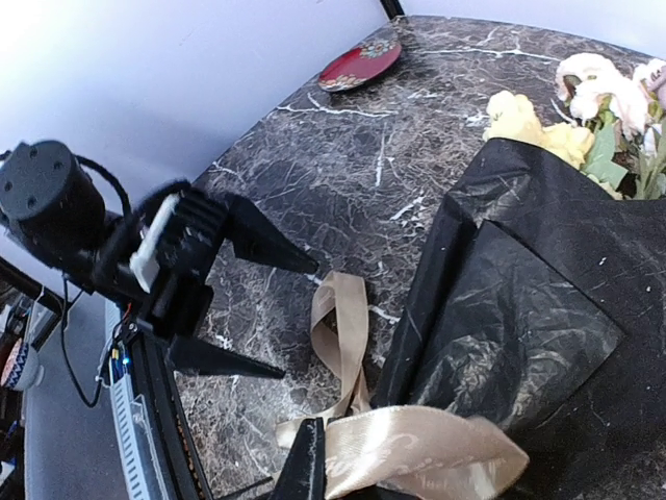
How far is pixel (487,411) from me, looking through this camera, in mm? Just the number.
155
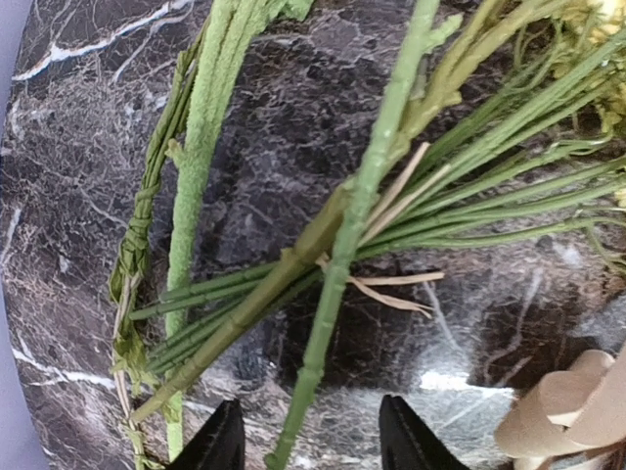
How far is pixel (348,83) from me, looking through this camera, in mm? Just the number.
99
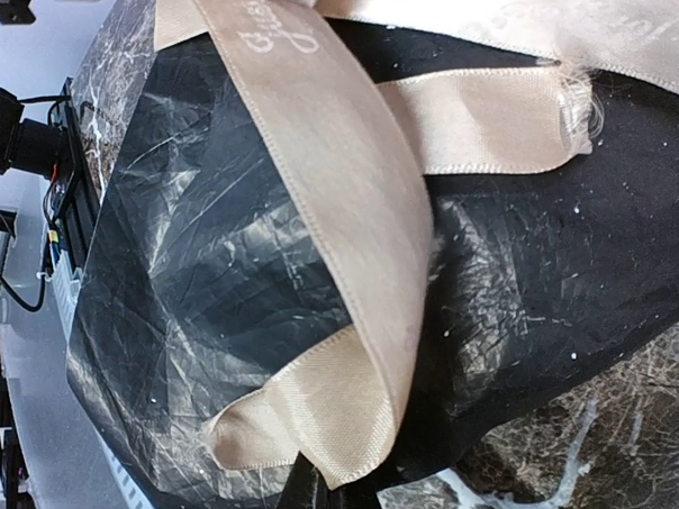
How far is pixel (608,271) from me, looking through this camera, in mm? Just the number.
62
